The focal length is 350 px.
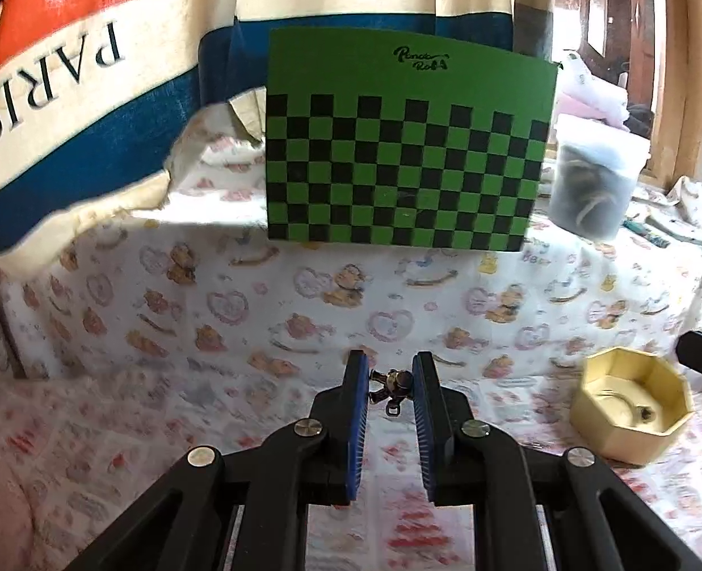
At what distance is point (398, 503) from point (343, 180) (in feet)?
0.691

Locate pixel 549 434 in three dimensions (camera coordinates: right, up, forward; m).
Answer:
(0.165, -0.130, 0.243)

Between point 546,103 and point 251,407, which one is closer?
point 546,103

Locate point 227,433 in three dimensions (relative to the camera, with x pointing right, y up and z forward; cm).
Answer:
(-9.8, -11.4, 24.2)

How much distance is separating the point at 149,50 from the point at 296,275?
0.211 m

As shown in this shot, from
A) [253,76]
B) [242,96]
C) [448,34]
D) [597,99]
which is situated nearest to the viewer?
[242,96]

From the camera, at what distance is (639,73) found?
1.665ft

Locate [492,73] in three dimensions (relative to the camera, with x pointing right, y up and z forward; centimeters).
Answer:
(7.9, 12.2, 16.1)

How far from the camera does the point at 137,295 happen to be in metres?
0.266

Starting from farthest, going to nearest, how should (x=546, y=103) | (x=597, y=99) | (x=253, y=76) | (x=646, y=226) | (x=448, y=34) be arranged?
(x=597, y=99) > (x=646, y=226) > (x=448, y=34) > (x=253, y=76) > (x=546, y=103)

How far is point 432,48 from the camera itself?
0.511ft

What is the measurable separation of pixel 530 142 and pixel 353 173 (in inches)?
4.43

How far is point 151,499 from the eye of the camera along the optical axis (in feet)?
0.186

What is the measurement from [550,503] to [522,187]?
19.0 cm

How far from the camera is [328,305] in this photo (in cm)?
26.9

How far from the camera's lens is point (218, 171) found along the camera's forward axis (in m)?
0.325

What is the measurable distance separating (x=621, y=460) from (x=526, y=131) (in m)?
0.273

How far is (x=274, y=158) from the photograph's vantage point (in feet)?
0.632

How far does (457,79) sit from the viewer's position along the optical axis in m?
0.164

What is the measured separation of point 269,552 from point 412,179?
0.194 metres

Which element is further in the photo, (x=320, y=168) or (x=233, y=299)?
(x=233, y=299)

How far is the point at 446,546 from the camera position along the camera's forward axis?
169mm

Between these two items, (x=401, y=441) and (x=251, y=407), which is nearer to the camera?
(x=401, y=441)
